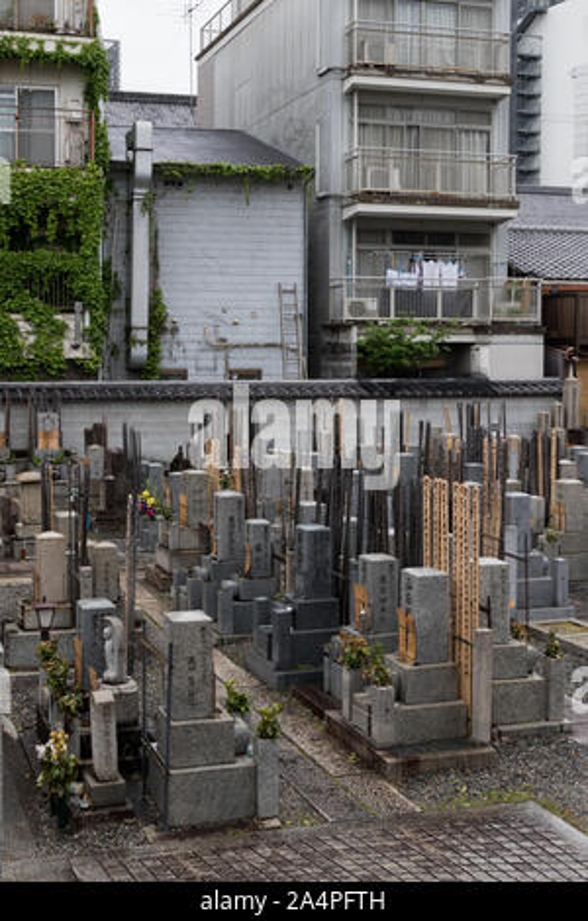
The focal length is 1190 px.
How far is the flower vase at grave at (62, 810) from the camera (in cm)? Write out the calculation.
Endpoints: (62, 795), (62, 830)
True size ≈ 29.0 cm
Size in the image = 830 − 795 = 35 px
Depth = focal length × true size ÷ size in the image = 1190 × 29.0 ÷ 35 = 986.0 cm
